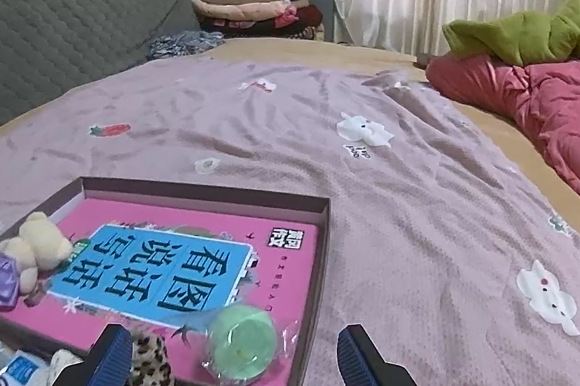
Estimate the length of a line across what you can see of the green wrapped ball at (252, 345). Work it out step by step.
Real size ≈ 4.3 cm
Endpoints: (206, 342), (279, 347)
Apparent size = √((279 − 206)² + (347 − 342)²) = 73 px
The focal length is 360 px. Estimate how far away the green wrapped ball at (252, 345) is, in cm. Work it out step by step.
Depth = focal length × real size ÷ apparent size = 360 × 4.3 ÷ 73 = 21.2 cm
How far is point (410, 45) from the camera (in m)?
2.202
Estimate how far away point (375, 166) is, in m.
0.439
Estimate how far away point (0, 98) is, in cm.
69.2
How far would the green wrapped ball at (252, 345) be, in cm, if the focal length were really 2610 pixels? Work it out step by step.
Depth = focal length × real size ÷ apparent size = 2610 × 4.3 ÷ 73 = 153.7 cm
